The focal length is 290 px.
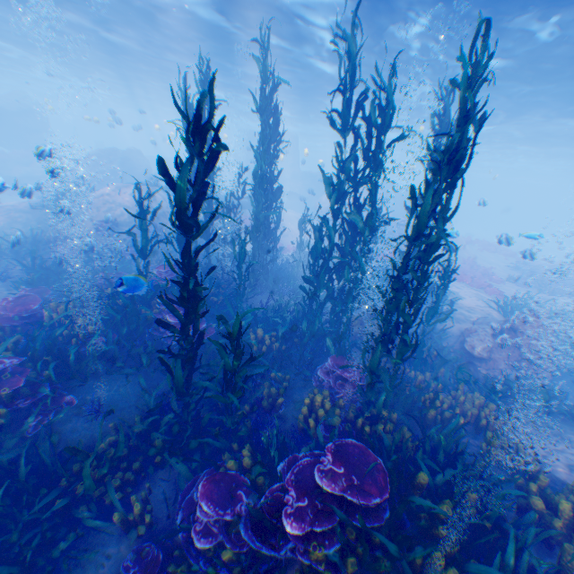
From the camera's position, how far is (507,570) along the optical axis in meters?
3.64

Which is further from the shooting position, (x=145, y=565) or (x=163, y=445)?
(x=163, y=445)

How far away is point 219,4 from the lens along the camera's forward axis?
14.1 m

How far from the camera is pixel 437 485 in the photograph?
4.71 meters

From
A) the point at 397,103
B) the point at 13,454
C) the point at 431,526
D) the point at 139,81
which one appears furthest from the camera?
the point at 139,81

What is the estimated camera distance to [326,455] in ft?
14.5

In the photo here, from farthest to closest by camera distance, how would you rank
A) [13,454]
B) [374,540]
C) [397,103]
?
1. [397,103]
2. [13,454]
3. [374,540]

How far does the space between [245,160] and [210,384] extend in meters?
41.9

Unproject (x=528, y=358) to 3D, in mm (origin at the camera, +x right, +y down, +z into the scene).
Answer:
(8797, 2595, 10445)

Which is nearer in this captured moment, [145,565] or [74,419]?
[145,565]

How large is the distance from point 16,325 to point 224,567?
25.6 feet

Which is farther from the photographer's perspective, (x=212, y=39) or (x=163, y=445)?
(x=212, y=39)

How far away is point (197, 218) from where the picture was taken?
4062 mm

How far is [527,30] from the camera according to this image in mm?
12602

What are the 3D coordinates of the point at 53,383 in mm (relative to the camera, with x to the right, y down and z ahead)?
(-5008, 2067, 6152)

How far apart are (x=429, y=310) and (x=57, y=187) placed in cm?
3084

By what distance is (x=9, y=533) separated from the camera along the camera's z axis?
4484 mm

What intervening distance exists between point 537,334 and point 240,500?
37.0ft

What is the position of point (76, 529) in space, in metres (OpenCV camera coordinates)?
(-3.45, 3.98, 4.71)

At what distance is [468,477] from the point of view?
4.68 meters

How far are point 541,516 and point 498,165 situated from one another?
65.8 metres

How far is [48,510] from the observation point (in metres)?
4.37

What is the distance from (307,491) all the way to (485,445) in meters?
4.49
